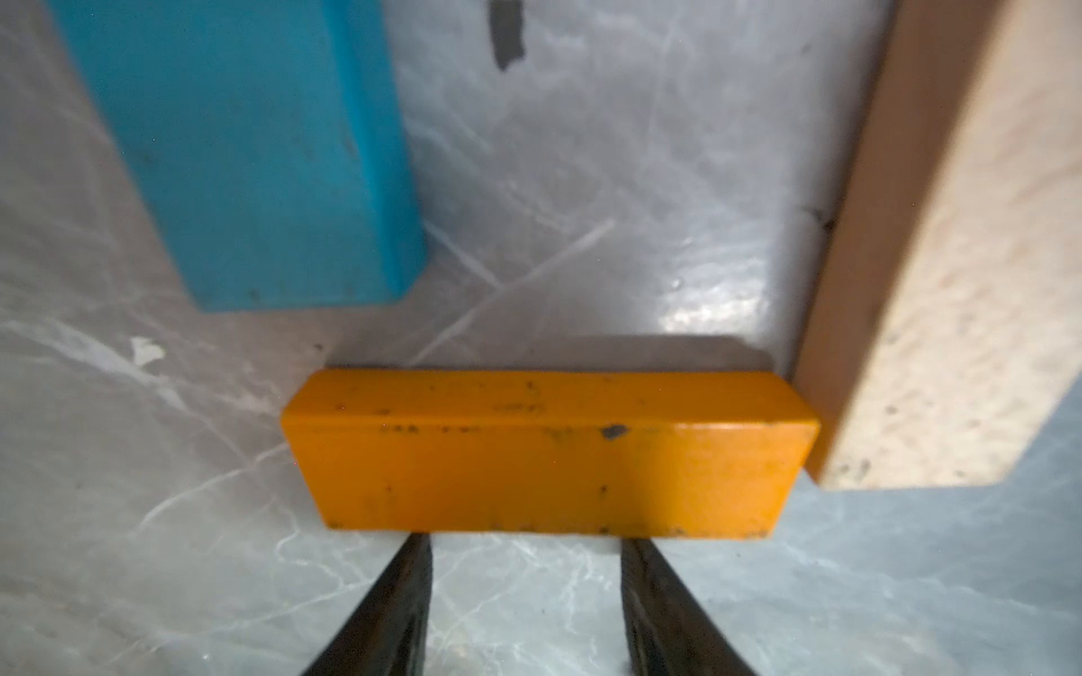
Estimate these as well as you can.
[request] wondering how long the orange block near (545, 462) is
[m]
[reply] ~0.086 meters.
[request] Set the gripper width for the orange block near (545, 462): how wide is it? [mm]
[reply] ~30 millimeters.
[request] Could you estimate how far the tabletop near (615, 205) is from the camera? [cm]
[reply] ~5.8 centimeters.
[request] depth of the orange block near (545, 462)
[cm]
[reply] ~6.4 centimeters.
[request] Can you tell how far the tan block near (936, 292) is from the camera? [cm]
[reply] ~4.9 centimeters.
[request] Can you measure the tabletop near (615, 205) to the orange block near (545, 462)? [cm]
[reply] ~4.1 centimeters.
